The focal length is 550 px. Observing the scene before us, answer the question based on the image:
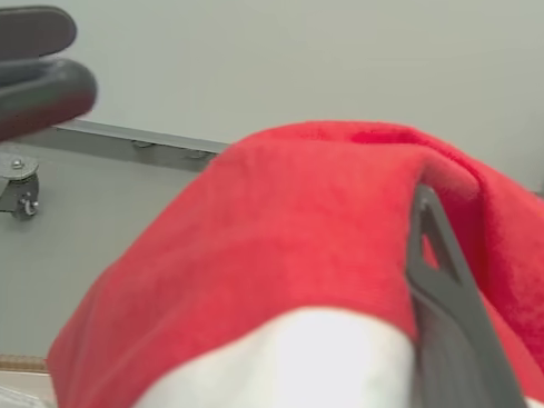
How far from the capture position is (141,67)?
788 mm

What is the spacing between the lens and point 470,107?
0.688 meters

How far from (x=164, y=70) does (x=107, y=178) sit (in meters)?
0.215

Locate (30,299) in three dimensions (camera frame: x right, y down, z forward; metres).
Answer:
(-0.285, 0.113, 0.729)

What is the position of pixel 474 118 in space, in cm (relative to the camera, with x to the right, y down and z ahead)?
(27.1, -11.4, 69.6)

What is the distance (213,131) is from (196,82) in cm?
8.1

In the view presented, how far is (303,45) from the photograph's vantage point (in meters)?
0.698

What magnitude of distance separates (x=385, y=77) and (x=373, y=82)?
0.062ft

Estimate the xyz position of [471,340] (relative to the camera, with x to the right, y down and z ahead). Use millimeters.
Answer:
(26, 18, 69)

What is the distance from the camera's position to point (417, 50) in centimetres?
66.0

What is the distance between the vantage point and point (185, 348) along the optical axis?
0.078m

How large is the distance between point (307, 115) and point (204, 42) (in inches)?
6.62

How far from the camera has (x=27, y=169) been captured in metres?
0.805

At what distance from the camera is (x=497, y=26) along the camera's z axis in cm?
61.1

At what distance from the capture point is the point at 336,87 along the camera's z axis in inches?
28.47

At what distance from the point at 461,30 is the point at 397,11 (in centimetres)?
8.2

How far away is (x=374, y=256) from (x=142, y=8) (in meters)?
0.723

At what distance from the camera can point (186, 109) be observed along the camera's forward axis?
0.814 m
